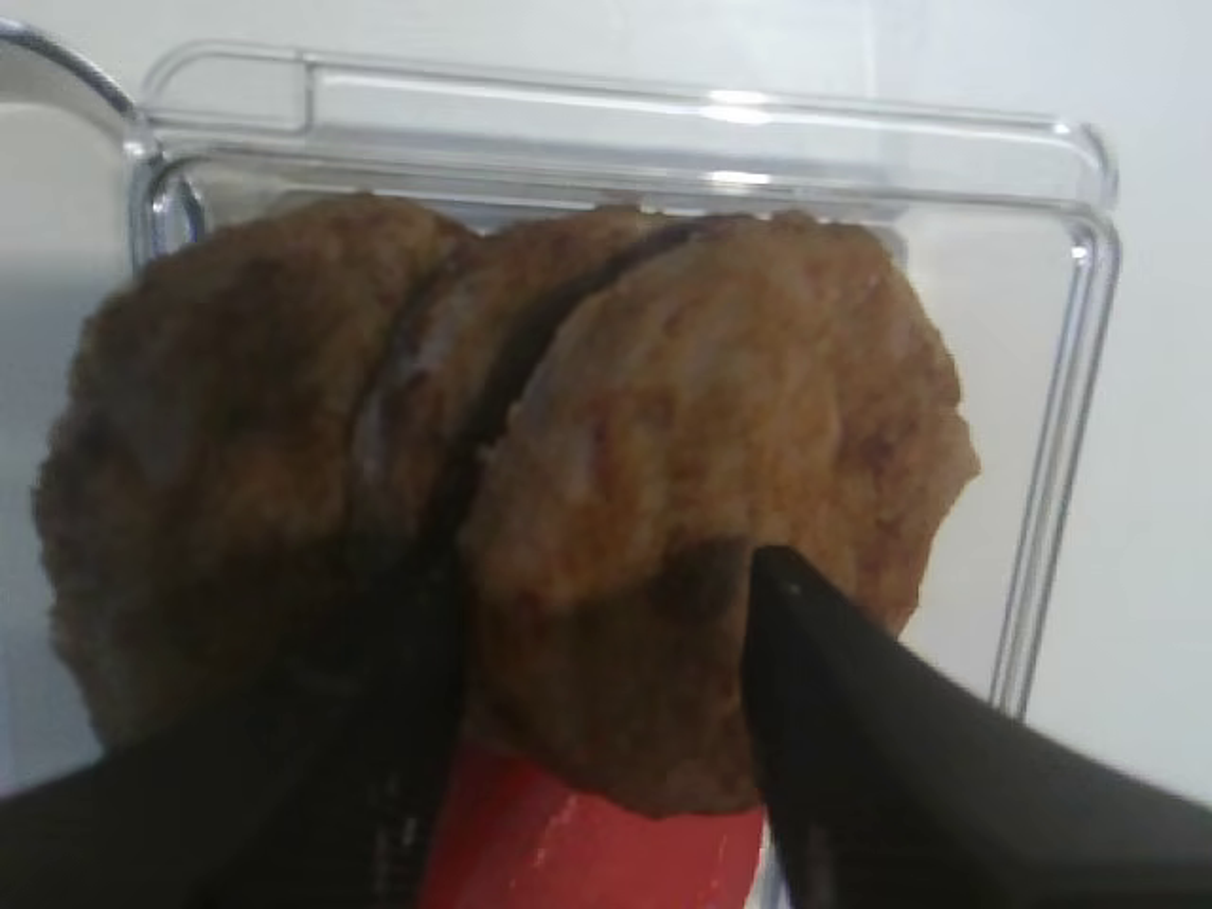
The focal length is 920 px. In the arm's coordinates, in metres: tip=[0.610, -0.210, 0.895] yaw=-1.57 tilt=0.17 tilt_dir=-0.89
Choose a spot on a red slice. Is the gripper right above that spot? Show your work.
Red slice: pixel (523, 841)
Going straight down, the gripper lands at: (607, 615)
Error right in the picture ≈ -0.011 m
Error up in the picture ≈ -0.053 m
Picture right, in the arm's axes = (cos(yaw), sin(yaw)) = (cos(-1.57), sin(-1.57)) = (0.001, -1.000)
Picture up, in the arm's axes = (-sin(yaw), cos(yaw)) = (1.000, 0.001)
Move = error right * picture right + error up * picture up = -0.011 * (0.001, -1.000) + (-0.053) * (1.000, 0.001) = (-0.053, 0.011) m
Goal = tip + move = (0.610, -0.210) + (-0.053, 0.011) = (0.557, -0.199) m
Distance to move = sqrt((-0.053)^2 + 0.011^2) = 0.054 m
Lined up (within 0.02 m)? 0.054 >= 0.02, so no
